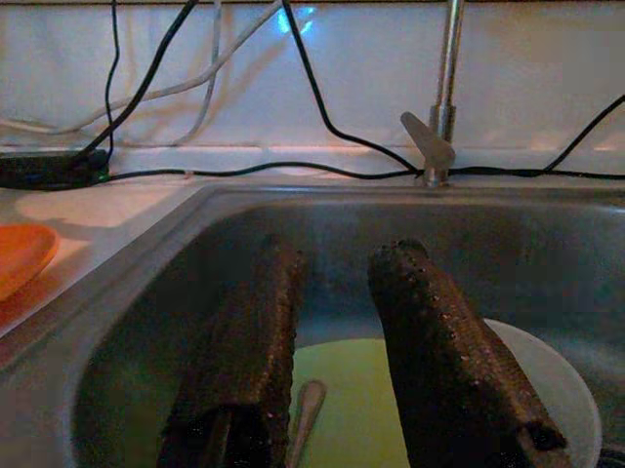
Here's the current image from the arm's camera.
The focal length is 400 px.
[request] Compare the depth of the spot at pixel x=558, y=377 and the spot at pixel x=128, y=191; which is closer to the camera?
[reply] The spot at pixel x=558, y=377
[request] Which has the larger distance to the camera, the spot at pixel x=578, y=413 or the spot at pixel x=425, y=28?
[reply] The spot at pixel x=425, y=28
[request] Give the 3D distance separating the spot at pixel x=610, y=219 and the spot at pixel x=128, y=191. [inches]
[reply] About 20.3 inches
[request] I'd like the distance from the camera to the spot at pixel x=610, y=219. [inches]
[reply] About 15.7 inches
